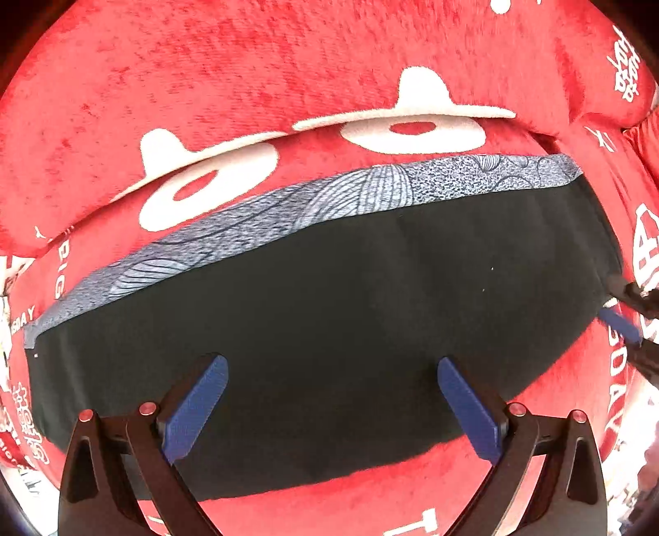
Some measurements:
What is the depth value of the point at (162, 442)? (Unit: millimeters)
48 millimeters
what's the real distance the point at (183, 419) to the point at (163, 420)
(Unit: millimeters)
9 millimeters
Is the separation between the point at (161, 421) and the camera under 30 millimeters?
no
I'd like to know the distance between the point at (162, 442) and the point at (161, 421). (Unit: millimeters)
7 millimeters
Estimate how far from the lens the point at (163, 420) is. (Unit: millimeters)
54 millimeters
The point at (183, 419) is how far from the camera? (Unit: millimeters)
62 millimeters
